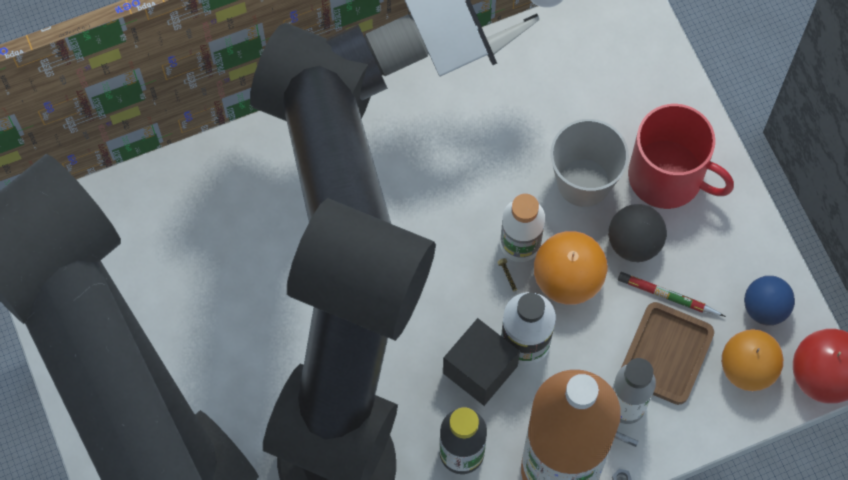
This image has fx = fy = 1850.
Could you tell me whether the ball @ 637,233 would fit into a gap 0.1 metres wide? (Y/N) Y
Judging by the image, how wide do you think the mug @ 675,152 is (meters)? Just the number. 0.10
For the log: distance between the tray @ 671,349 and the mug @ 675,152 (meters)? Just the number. 0.24
